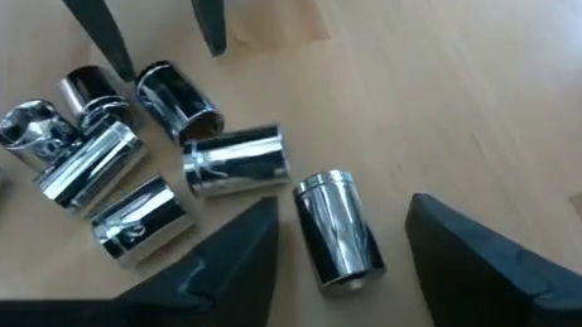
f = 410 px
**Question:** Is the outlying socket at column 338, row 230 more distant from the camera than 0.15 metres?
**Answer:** no

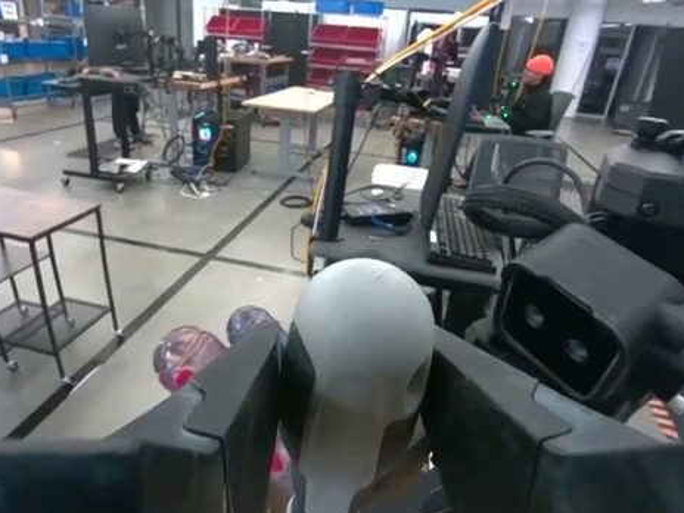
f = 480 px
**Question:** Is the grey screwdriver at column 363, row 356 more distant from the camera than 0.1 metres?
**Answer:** no

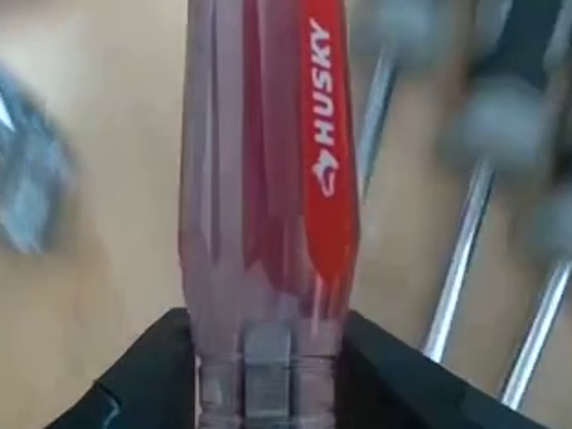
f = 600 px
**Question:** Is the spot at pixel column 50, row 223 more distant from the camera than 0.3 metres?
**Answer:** no

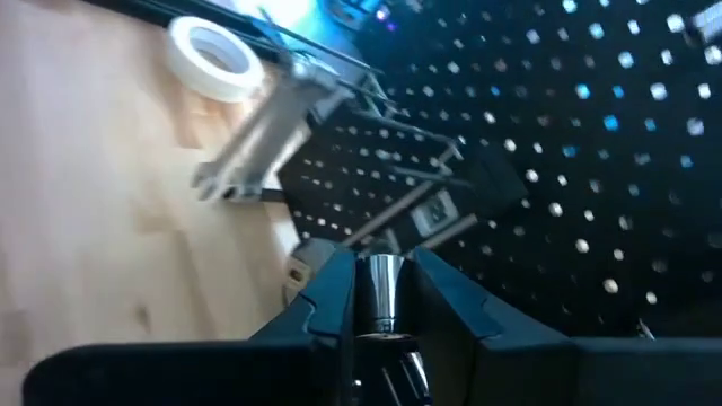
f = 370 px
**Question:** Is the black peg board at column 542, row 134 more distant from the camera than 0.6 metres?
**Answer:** no

